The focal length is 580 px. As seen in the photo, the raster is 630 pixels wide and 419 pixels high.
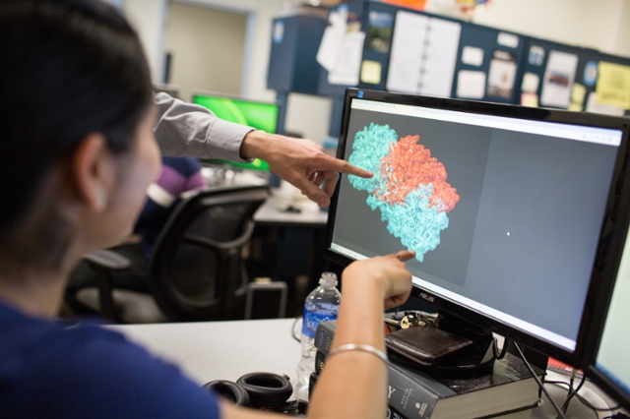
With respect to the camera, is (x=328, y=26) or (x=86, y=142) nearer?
(x=86, y=142)

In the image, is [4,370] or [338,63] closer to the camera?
[4,370]

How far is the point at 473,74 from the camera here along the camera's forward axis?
2.75 m

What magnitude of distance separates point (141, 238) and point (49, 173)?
1793 mm

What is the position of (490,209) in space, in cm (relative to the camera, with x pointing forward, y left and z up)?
(86, -26, 0)

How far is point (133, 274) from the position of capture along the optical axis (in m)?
2.11

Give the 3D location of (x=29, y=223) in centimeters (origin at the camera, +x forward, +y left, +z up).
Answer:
(48, 24, -1)

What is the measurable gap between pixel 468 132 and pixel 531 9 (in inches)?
148

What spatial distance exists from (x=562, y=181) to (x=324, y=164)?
0.39 m

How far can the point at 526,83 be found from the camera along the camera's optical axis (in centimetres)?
288

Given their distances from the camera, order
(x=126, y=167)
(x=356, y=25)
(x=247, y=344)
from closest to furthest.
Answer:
1. (x=126, y=167)
2. (x=247, y=344)
3. (x=356, y=25)

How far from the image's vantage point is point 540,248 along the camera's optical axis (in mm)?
792

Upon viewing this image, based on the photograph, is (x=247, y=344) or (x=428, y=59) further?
(x=428, y=59)

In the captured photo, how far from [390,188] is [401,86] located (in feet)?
5.61

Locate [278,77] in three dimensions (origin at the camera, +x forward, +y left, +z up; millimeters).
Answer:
(3250, 208, 746)

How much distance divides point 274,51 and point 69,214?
2974 millimetres

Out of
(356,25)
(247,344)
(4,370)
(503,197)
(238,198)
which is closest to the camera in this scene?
(4,370)

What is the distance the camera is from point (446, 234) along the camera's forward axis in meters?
0.92

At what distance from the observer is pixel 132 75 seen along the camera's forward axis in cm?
51

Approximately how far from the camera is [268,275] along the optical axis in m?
3.11

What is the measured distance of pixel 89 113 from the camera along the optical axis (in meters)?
0.47

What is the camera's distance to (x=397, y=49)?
8.37 feet

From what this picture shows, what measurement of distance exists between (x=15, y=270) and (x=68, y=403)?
130 millimetres
